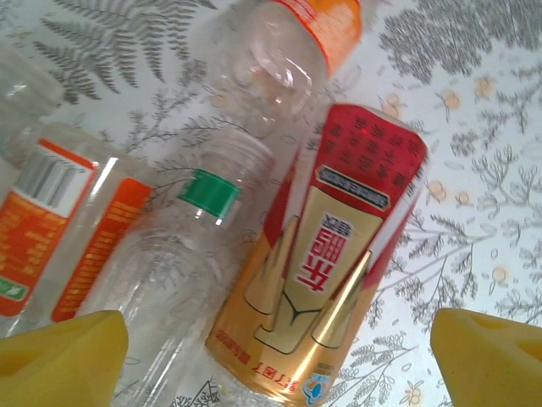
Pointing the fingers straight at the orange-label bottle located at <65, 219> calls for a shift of 3.7 inches to the left and 0.1 inches up.
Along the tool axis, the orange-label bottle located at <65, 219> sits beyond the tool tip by 2.3 inches.
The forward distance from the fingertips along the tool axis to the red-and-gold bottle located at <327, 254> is 2.0 inches.
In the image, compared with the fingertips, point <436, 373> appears lower.
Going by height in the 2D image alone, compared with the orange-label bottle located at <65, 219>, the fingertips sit lower.
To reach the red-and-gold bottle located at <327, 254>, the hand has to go right.
